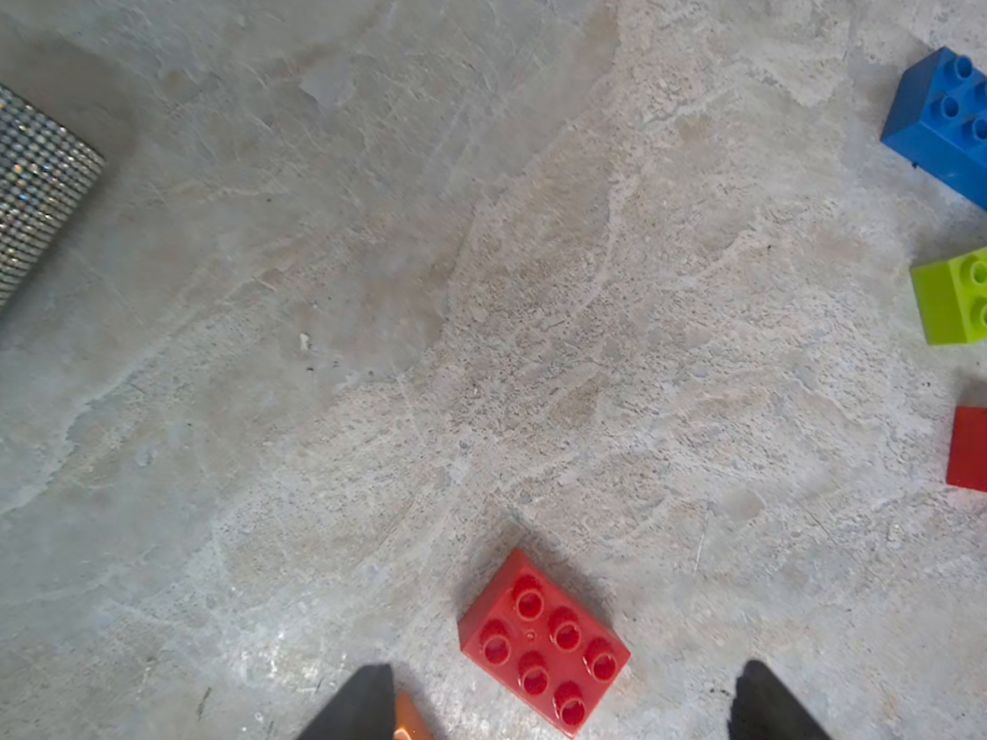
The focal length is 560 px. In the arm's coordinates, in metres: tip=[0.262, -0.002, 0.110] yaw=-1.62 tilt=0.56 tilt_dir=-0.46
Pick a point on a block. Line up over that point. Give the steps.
Block: at (532, 637)
Spot straight below the gripper: (493, 533)
Error right in the image ≈ 0.009 m
Error up in the image ≈ -0.026 m
Image right, in the arm's axes = (cos(yaw), sin(yaw)) = (cos(-1.62), sin(-1.62)) = (-0.049, -0.999)
Image up, in the arm's axes = (-sin(yaw), cos(yaw)) = (0.999, -0.049)
Move = error right × image right + error up × image up = 0.009 × (-0.049, -0.999) + (-0.026) × (0.999, -0.049) = (-0.026, -0.008) m
Target = tip + move = (0.262, -0.002) + (-0.026, -0.008) = (0.236, -0.010) m
Length of the move = √((-0.026)² + (-0.008)²) = 0.027 m
Lined up to begin with (within 0.02 m)? 0.027 ≥ 0.02, so no
